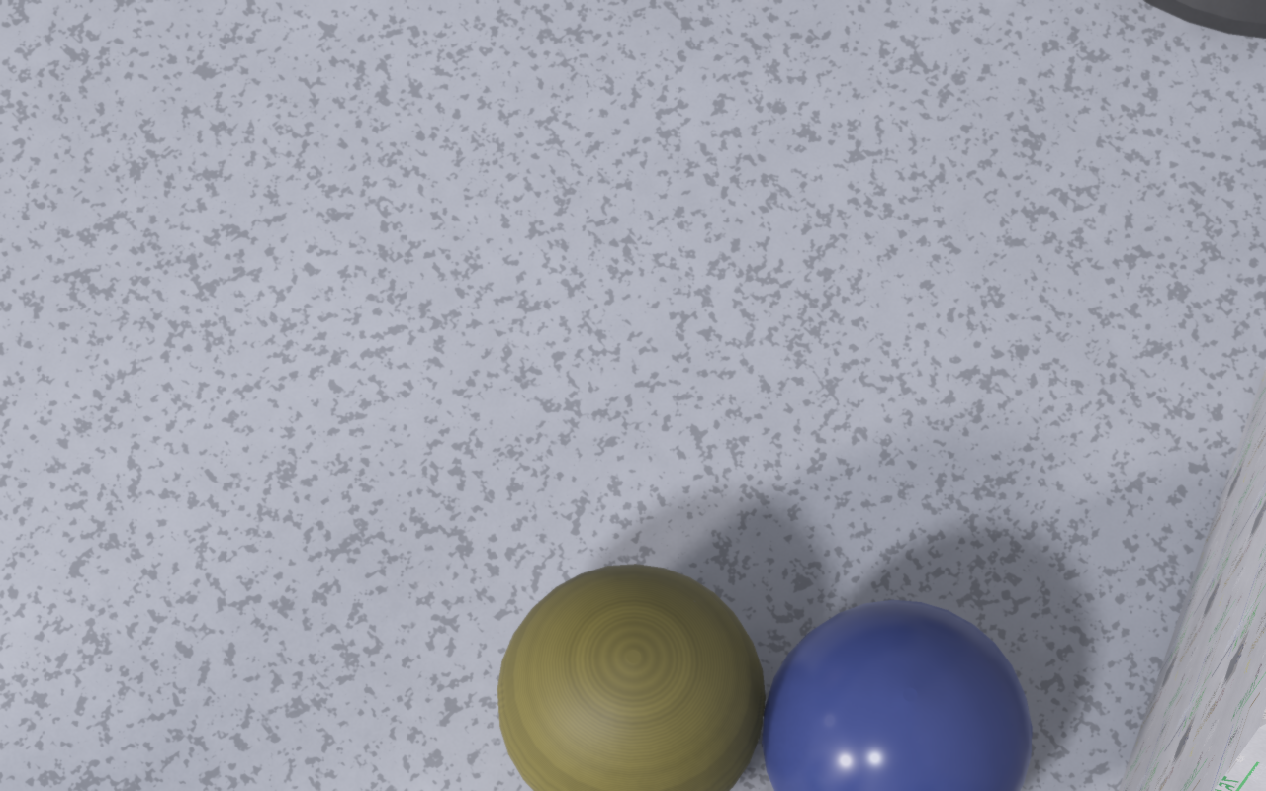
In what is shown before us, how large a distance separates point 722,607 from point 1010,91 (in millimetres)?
199

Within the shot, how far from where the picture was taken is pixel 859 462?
2.718 feet

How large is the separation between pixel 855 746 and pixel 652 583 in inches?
2.51

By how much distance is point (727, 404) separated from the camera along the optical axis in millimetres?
834

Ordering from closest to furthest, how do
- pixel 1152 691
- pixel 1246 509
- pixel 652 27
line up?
pixel 1246 509 < pixel 1152 691 < pixel 652 27

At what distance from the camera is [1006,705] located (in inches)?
29.30

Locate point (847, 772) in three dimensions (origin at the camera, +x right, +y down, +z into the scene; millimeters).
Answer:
(51, 90, 735)

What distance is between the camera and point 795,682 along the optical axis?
0.749 metres

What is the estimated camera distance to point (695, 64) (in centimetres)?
87.5

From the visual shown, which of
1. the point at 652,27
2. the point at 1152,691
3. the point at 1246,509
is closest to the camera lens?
the point at 1246,509

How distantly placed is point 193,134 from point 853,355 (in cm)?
19.5

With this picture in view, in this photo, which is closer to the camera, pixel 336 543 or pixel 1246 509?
pixel 1246 509

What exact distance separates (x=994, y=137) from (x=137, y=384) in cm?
24.8

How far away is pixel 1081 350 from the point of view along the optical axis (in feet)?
2.765

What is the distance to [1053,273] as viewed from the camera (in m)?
0.852

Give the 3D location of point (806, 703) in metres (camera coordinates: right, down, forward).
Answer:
(0.042, 0.074, 0.743)

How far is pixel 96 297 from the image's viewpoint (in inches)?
33.20

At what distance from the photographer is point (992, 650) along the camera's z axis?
29.66 inches

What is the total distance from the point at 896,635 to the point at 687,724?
0.181 ft

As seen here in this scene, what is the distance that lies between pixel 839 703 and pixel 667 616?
0.046m

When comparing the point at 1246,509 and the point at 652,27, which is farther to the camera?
the point at 652,27

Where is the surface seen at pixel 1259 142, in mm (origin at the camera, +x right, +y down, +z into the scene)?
(177, -71, 869)

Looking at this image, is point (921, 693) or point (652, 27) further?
point (652, 27)
